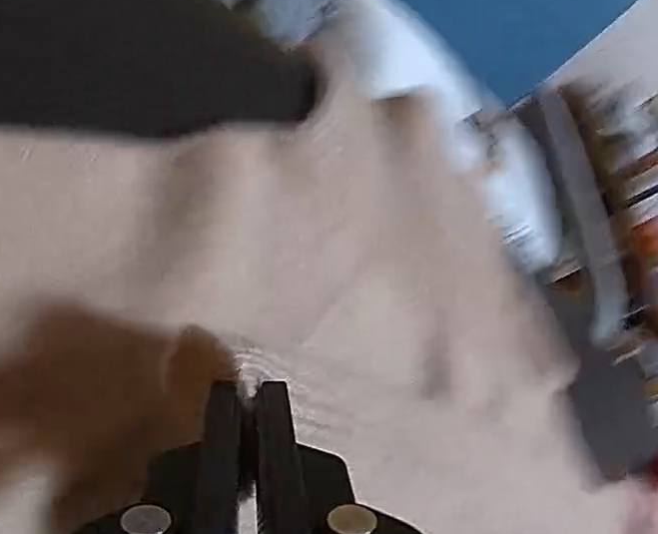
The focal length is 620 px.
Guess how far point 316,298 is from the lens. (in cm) Around 24.3 centimeters.
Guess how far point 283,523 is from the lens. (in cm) Around 8.1 centimeters.
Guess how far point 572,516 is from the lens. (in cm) Around 38.6 centimeters.
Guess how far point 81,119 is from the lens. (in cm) Around 18.4 centimeters.
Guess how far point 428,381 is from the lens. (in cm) Around 28.6 centimeters.
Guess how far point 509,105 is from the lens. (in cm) Around 106.2 centimeters.
